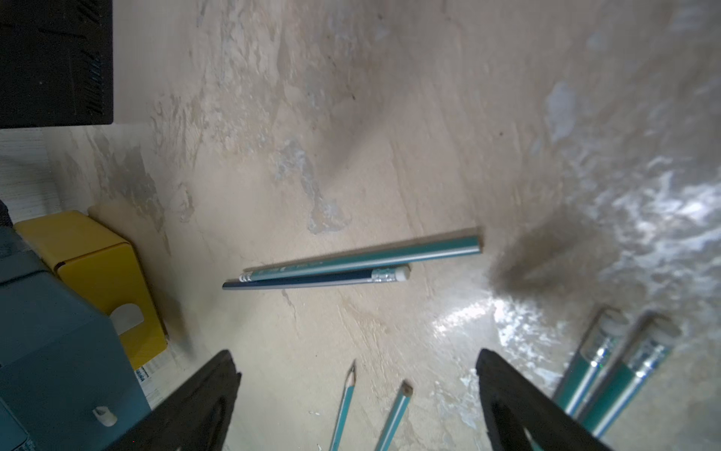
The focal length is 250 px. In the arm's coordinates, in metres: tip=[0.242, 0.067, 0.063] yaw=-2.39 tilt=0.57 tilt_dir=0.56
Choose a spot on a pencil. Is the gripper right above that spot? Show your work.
Pencil: pixel (351, 373)
Going straight down, the gripper lands at: (409, 292)
Offset right in the picture ≈ -0.037 m
Offset up in the picture ≈ -0.078 m
Picture right, in the arm's axes = (cos(yaw), sin(yaw)) = (cos(-2.39), sin(-2.39)) = (-0.731, -0.683)
Picture up, in the arm's axes = (-sin(yaw), cos(yaw)) = (0.683, -0.731)
Move = offset right * picture right + offset up * picture up = -0.037 * (-0.731, -0.683) + (-0.078) * (0.683, -0.731) = (-0.026, 0.082) m
Target = tip + move = (0.242, 0.067) + (-0.026, 0.082) = (0.216, 0.149) m
Distance to move = sqrt((-0.026)^2 + 0.082^2) = 0.086 m
Lined up (within 0.02 m)? 0.086 >= 0.02, so no
